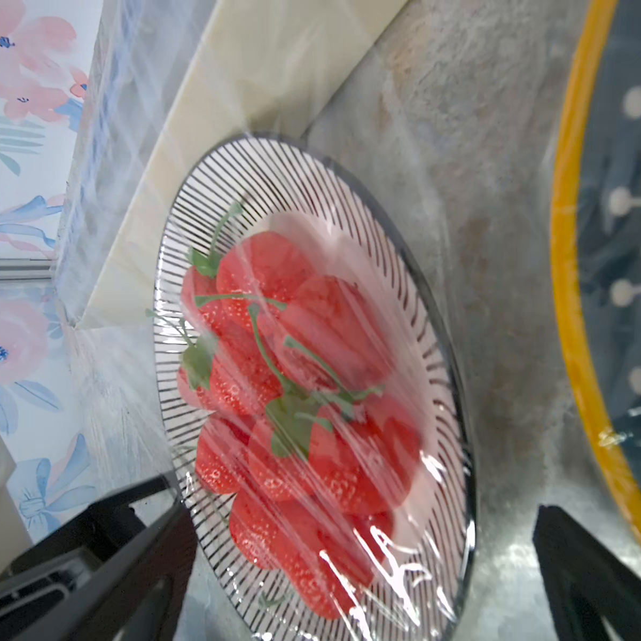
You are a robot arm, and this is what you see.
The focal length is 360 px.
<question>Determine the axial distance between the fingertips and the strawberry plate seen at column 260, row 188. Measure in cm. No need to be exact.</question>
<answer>9 cm</answer>
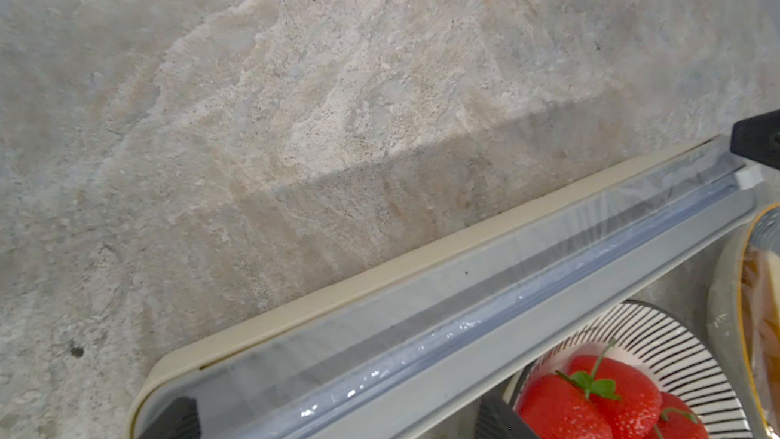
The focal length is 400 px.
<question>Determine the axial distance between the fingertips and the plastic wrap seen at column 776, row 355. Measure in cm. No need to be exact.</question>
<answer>12 cm</answer>
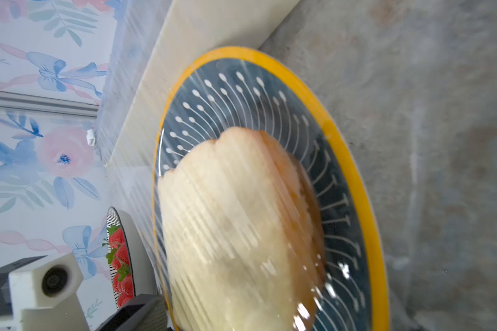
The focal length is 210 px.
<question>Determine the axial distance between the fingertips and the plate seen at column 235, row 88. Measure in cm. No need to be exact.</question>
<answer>6 cm</answer>
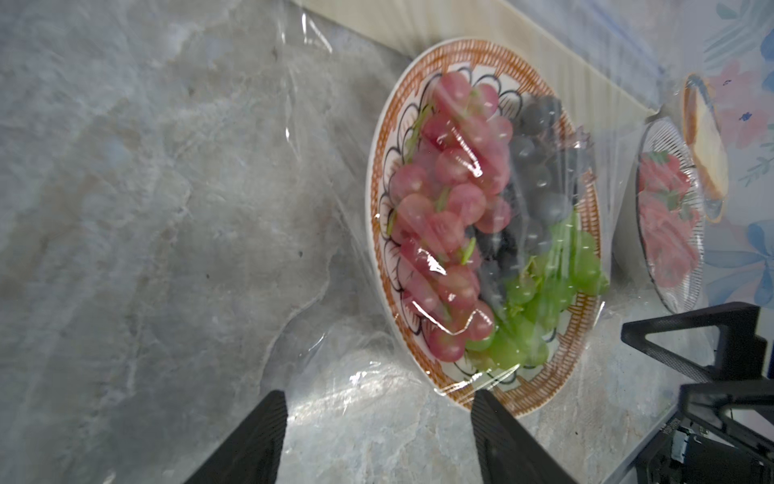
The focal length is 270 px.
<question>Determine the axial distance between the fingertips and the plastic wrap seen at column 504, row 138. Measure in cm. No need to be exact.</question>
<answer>10 cm</answer>
